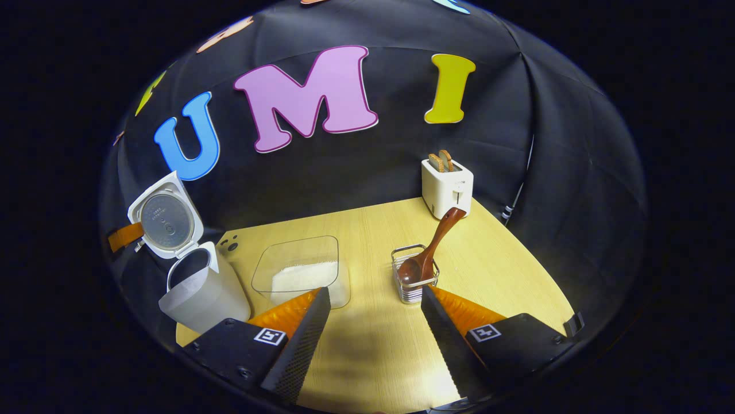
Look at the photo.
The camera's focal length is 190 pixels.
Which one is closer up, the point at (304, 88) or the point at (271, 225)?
The point at (304, 88)

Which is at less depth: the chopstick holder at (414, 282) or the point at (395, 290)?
The chopstick holder at (414, 282)

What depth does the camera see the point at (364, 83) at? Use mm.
374 millimeters

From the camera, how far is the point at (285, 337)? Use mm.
66 millimeters

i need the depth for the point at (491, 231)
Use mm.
483 millimeters

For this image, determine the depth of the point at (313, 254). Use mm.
450 millimeters

